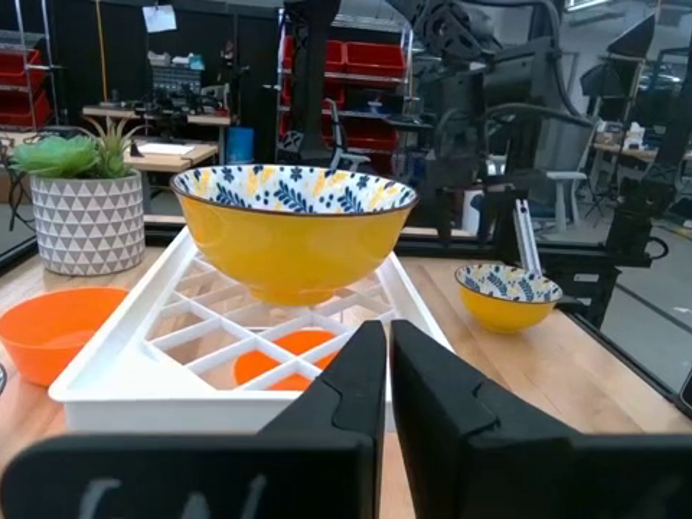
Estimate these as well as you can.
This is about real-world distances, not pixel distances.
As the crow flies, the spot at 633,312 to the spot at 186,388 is 313 centimetres.
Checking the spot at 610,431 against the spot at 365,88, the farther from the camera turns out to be the spot at 365,88.
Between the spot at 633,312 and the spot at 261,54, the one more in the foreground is the spot at 633,312.
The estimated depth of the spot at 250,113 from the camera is 477 centimetres.
